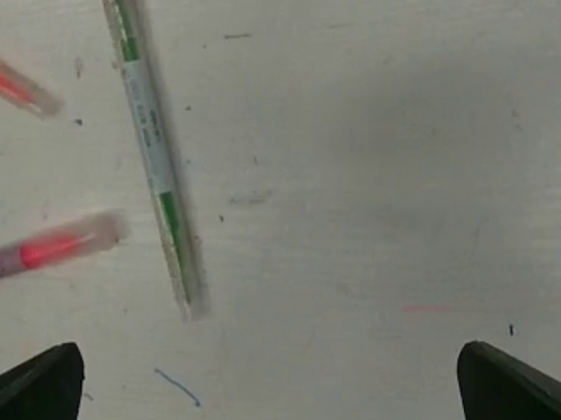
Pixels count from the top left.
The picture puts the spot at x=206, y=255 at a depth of 10.0 in.
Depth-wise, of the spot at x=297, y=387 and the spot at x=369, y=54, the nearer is the spot at x=369, y=54.
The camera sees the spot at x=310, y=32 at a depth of 8.8 in.
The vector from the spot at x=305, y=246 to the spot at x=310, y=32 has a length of 3.0 in.
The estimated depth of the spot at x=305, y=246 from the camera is 9.6 in.
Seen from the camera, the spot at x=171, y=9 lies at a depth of 9.2 in.
